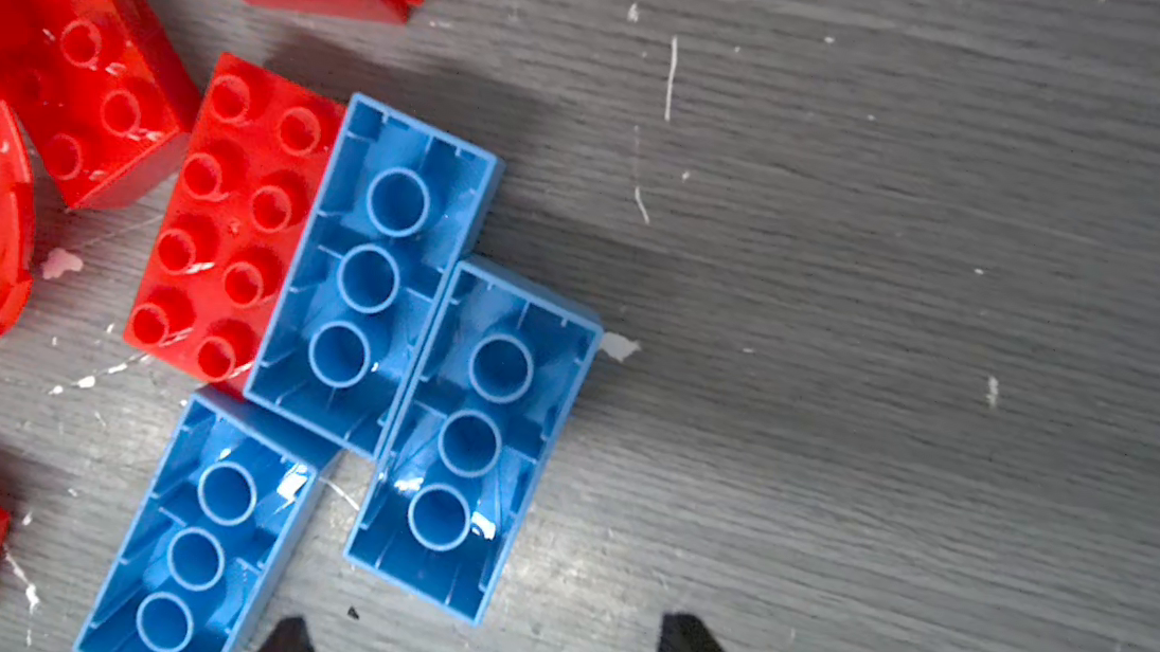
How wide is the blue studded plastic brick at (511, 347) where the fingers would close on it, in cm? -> 3.1 cm
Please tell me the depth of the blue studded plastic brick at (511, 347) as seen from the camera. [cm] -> 13.8 cm
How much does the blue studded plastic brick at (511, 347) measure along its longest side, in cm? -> 6.3 cm
